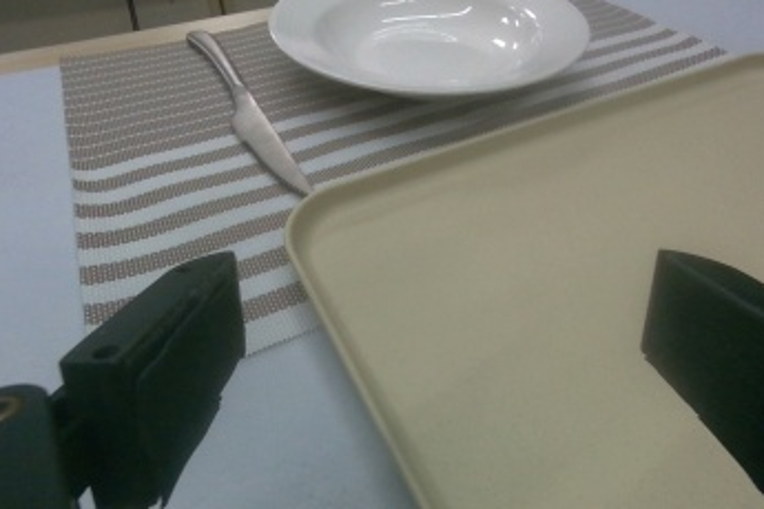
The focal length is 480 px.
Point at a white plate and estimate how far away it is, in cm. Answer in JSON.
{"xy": [408, 36], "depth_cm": 36.2}
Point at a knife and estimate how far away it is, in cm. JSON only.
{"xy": [251, 125], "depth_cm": 28.2}
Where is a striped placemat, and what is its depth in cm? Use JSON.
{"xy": [180, 200], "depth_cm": 24.0}
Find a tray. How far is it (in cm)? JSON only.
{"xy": [472, 255], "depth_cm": 21.5}
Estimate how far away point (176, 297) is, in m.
0.074
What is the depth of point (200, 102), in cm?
30.7
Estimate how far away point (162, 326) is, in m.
0.068
